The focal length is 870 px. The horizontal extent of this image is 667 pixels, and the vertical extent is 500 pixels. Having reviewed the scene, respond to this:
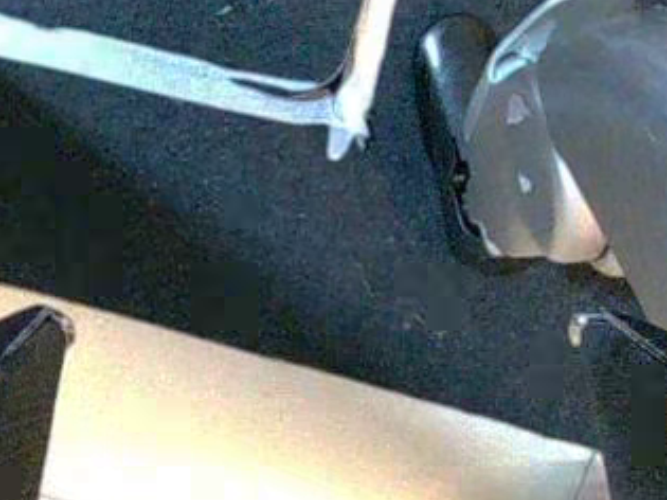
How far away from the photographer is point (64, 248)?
2.199ft

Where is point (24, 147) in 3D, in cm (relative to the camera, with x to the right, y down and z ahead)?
(-24.0, -8.0, 64.9)

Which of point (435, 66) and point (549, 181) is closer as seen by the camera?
point (549, 181)

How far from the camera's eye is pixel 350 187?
2.175 ft

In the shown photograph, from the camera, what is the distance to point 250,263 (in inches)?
26.61

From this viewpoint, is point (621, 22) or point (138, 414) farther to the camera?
point (138, 414)

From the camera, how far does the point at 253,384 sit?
0.705 m

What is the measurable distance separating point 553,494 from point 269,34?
0.447 m

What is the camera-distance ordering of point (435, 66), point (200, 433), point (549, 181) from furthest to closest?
point (200, 433)
point (435, 66)
point (549, 181)

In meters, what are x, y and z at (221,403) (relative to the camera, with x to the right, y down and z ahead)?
(-0.093, 0.125, 0.709)

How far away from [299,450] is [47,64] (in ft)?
1.211

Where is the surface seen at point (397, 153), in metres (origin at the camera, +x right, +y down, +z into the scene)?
(0.047, -0.074, 0.658)

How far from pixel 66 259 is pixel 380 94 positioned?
0.910 ft

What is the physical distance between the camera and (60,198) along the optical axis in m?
0.659

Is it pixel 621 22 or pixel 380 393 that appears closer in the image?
pixel 621 22

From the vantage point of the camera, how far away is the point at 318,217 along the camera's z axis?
66.8cm

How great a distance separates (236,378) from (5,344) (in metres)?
0.621

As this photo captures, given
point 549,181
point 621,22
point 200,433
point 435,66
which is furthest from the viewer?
point 200,433

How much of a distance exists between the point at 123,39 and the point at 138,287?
194 millimetres

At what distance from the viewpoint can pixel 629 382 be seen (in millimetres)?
102

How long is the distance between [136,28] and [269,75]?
0.104 meters

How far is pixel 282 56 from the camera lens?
63.3cm

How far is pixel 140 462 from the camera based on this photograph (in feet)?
2.374
